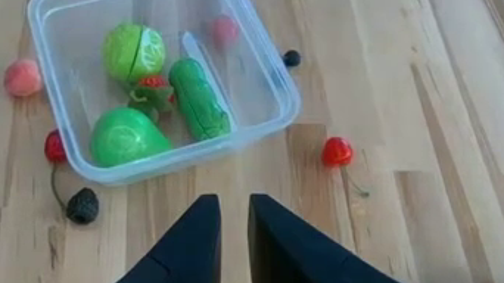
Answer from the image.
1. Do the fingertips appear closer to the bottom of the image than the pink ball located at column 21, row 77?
Yes
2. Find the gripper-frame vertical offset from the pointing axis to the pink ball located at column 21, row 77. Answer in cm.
Down by 3.9 centimetres
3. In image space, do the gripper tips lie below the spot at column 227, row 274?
No
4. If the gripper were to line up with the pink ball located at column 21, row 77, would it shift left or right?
Left
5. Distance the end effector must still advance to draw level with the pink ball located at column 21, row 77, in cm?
28.7 centimetres
